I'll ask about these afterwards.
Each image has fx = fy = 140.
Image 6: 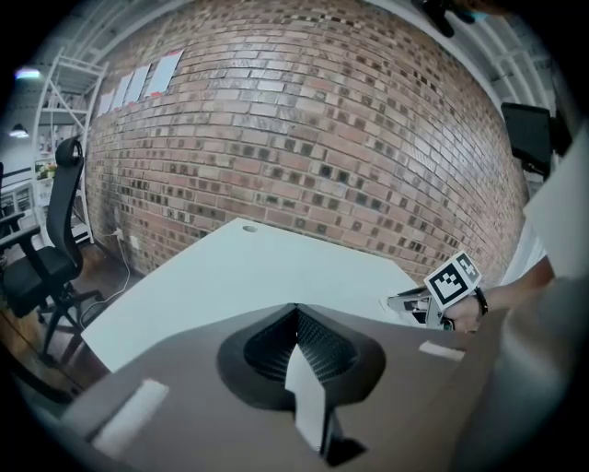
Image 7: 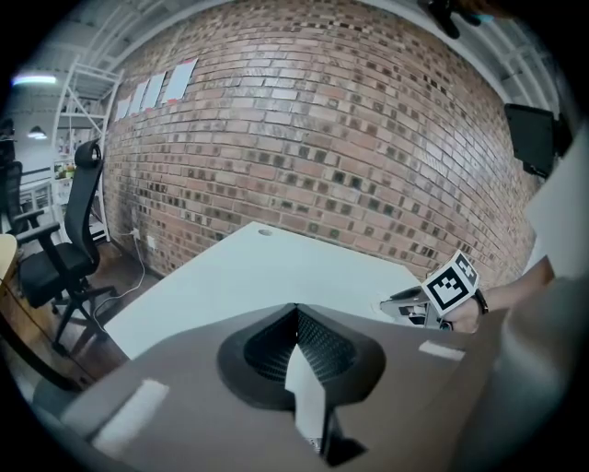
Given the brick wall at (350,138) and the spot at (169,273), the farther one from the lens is the spot at (169,273).
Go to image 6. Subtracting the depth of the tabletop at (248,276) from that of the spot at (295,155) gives twenty-three centimetres.
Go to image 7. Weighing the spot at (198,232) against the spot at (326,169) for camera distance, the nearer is the spot at (326,169).
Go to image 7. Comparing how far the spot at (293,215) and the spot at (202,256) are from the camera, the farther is the spot at (293,215).
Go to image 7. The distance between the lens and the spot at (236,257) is thirty-four centimetres.
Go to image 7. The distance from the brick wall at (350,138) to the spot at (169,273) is one hundred forty-four centimetres.
